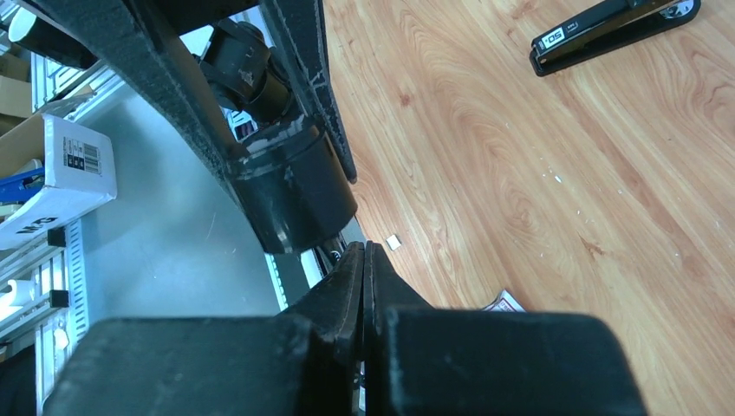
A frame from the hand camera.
Query: Can you tell me which is farther away, point (161,165) or point (610,308)? Tell me briefly.
Result: Looks like point (161,165).
Query: What's the range from the camera to point (520,44), in cm? Round it. Tell me briefly.
Result: Around 42 centimetres.
Query: I need the actual distance from point (629,201) to point (520,44), not the on-screen one. Answer in cm. Round it. Tell me briefly.
Result: It's about 21 centimetres.
Query: Distance from point (391,259) to point (224,237), in cm? Round it. Tell me briefly.
Result: It's about 24 centimetres.
Query: I'm wondering how far point (658,367) is from point (161,165). Answer in cm. Round it. Tell me briefly.
Result: Roughly 68 centimetres in a straight line.
Query: Report the depth value at point (658,367). Answer in cm. Round it. Tell me briefly.
Result: Looks like 31 centimetres.
